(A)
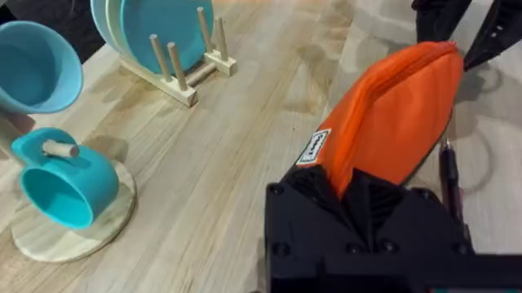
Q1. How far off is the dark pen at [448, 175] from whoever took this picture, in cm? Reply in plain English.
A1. About 27.0 centimeters from the camera.

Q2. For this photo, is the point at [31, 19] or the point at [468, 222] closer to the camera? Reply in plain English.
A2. The point at [468, 222].

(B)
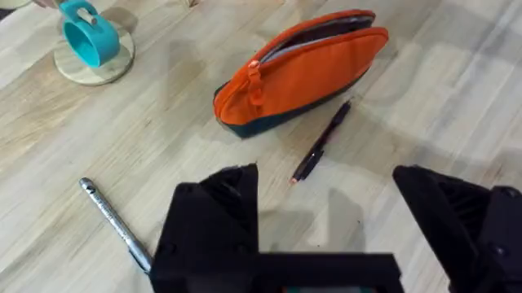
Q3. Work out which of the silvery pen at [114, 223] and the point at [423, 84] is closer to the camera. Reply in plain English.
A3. The silvery pen at [114, 223] is closer.

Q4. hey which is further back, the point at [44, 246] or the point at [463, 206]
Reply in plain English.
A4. The point at [44, 246], by depth.

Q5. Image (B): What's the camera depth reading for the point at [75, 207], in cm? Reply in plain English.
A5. That's 34.6 centimeters.

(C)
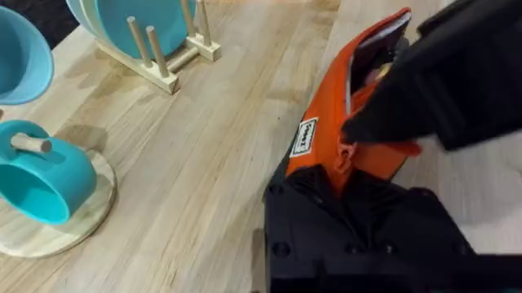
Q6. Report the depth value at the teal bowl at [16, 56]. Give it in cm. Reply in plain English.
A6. Approximately 19.5 centimeters.

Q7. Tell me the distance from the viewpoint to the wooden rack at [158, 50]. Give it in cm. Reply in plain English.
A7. Depth: 28.9 centimeters.

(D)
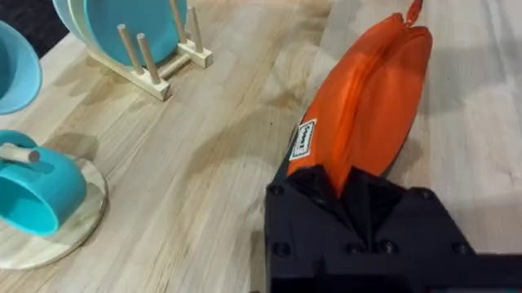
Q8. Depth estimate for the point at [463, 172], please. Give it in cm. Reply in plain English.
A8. Around 28.3 centimeters.

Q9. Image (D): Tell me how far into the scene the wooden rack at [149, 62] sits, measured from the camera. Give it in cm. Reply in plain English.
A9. The depth is 29.3 centimeters.

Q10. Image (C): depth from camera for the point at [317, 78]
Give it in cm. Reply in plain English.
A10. About 34.3 centimeters.

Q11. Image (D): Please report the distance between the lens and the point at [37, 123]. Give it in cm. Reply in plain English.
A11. Around 30.3 centimeters.

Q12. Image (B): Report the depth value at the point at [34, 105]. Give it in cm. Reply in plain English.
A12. Somewhere near 37.8 centimeters.

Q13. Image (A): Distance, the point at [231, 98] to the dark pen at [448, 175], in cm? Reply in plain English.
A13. Roughly 23.2 centimeters.

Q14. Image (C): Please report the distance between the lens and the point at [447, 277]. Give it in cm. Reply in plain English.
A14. The depth is 9.9 centimeters.

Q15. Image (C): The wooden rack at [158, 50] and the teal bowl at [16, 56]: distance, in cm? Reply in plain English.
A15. approx 11.8 centimeters

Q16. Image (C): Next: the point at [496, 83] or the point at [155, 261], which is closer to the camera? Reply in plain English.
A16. The closer one is the point at [496, 83].

